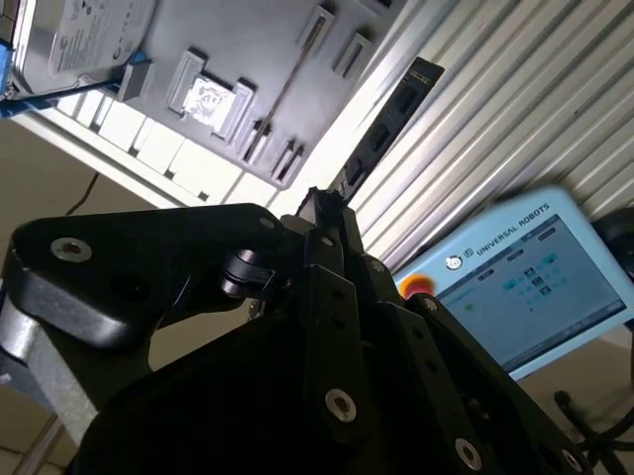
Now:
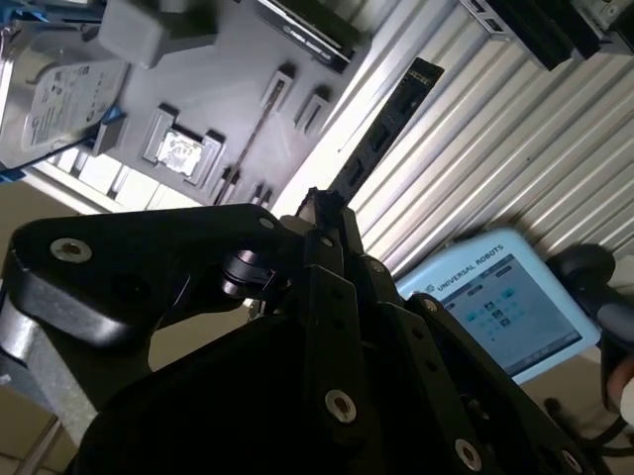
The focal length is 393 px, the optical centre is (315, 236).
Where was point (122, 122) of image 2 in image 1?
[147, 68]
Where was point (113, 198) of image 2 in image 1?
[134, 155]
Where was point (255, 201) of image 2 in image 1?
[285, 158]
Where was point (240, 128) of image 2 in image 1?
[273, 75]
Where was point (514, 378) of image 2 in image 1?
[551, 352]
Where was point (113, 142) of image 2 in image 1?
[137, 91]
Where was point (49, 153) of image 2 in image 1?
[74, 89]
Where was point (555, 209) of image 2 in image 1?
[602, 168]
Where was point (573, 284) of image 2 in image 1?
[620, 248]
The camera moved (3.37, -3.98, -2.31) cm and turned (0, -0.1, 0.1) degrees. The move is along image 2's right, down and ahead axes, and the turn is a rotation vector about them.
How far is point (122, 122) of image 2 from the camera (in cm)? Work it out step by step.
Same point in image 1: (147, 68)
Lens distortion: small
Corrected for the turn = (147, 68) rotated by (0, 0.1, -0.1) degrees = (148, 68)
Disparity in y = 68 - 122 = -54 px
Pixels from centre = 68 - 236 = -168 px
Depth = (focal length · move down - pixels from centre · move ahead) / disparity = (393 · (-3.98) - (-168) · (-2.31)) / (-54) = (-1564.14 - 388.08) / (-54) = -1952.22 / (-54) = 36.2 cm
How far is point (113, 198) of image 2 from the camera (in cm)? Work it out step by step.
Same point in image 1: (134, 155)
Lens distortion: small
Corrected for the turn = (134, 155) rotated by (0, 0.1, -0.1) degrees = (135, 155)
Disparity in y = 155 - 198 = -43 px
Pixels from centre = 155 - 236 = -81 px
Depth = (focal length · move down - pixels from centre · move ahead) / disparity = (393 · (-3.98) - (-81) · (-2.31)) / (-43) = (-1564.14 - 187.11) / (-43) = -1751.25 / (-43) = 40.7 cm
